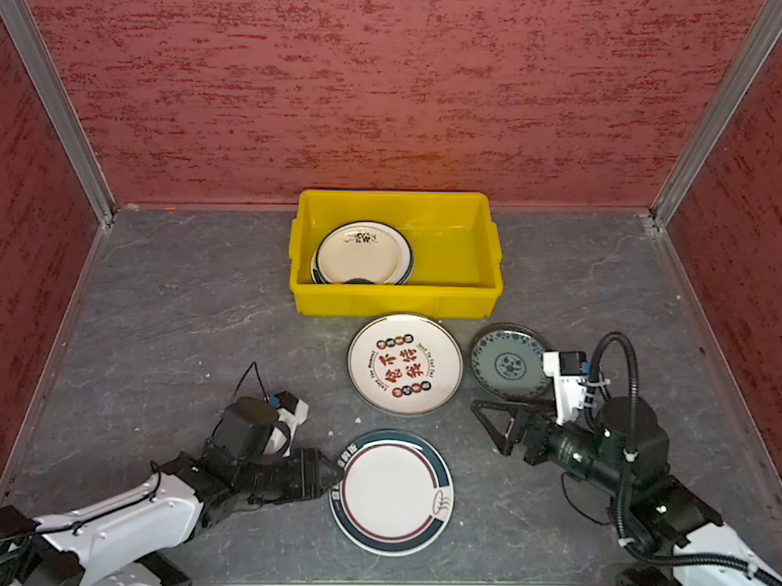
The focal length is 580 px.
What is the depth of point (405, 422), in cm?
94.0
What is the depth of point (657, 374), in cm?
100.3
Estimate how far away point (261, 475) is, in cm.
73.9
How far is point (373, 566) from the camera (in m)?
0.80
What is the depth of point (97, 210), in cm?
125.2
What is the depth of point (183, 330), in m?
1.05
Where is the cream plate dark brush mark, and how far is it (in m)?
(351, 252), 1.112 m
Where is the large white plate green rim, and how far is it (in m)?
(396, 495), 0.856 m
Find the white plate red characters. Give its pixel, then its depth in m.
(406, 364), 1.004 m
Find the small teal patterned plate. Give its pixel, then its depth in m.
(506, 362), 1.010 m
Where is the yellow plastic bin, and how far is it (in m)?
(457, 251), 1.150 m
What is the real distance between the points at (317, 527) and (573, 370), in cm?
42.1
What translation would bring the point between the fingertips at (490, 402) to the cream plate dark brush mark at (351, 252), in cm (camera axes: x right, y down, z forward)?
-19.8, -21.5, 30.3
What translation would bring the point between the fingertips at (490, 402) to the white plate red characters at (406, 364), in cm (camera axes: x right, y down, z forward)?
-10.0, -1.9, 19.6
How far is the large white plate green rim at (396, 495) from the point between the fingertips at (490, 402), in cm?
20.1
